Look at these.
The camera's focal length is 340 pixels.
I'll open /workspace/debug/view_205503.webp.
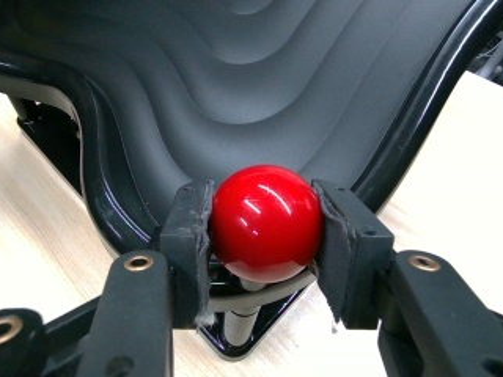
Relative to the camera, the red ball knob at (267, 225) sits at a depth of 8.4 centimeters.
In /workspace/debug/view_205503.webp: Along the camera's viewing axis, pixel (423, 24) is 13.8 centimeters out.
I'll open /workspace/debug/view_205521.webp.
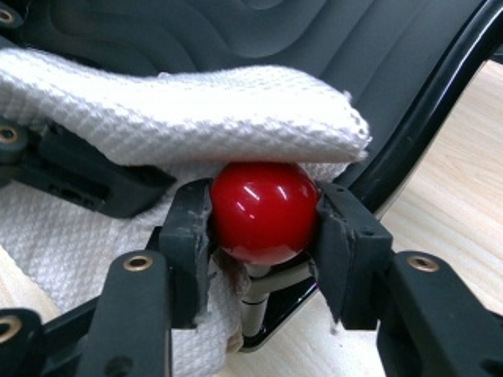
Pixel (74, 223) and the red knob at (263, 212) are 6.8 centimeters apart.
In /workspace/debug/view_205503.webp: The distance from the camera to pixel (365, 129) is 13.6 centimeters.
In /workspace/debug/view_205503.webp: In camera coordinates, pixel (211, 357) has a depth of 19.7 centimeters.
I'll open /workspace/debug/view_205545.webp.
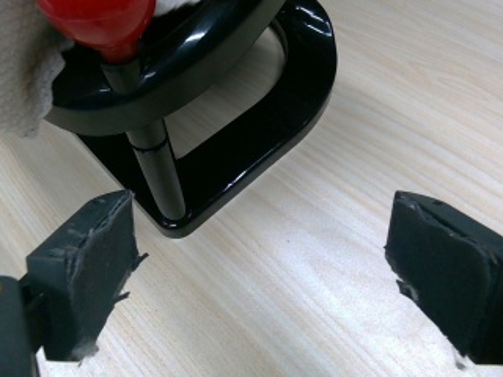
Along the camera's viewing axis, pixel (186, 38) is 9.4 centimeters out.
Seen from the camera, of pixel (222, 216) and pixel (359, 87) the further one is pixel (359, 87).
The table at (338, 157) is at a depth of 23.2 centimeters.
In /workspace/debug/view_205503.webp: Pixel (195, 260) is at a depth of 7.3 centimeters.
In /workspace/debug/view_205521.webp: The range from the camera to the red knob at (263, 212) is 8.2 centimeters.
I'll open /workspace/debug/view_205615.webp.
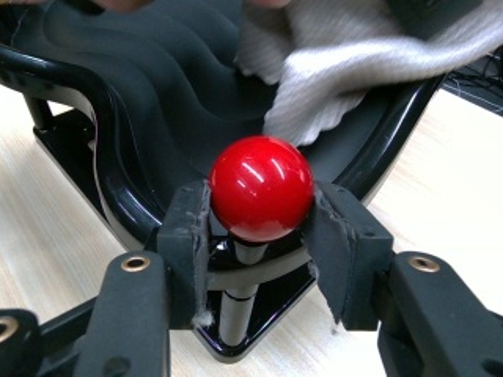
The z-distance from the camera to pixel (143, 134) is 16.5 centimeters.
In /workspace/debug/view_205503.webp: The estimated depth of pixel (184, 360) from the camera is 19.5 centimeters.
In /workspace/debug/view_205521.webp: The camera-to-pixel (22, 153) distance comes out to 8.2 centimeters.
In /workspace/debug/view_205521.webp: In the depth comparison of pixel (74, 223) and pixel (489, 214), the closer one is pixel (74, 223).
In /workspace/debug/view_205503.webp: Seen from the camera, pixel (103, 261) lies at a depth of 22.5 centimeters.
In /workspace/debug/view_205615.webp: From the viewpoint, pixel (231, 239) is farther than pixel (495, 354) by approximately 5.7 centimeters.
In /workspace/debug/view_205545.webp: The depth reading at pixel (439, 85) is 27.2 centimeters.
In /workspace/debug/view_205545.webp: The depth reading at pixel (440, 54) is 29.3 centimeters.
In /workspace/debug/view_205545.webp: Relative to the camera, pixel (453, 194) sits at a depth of 21.9 centimeters.
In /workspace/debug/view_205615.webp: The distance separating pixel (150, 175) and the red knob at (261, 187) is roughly 8.7 centimeters.
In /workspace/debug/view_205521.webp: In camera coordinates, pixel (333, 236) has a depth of 8.0 centimeters.
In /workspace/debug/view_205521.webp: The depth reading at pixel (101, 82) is 8.1 centimeters.
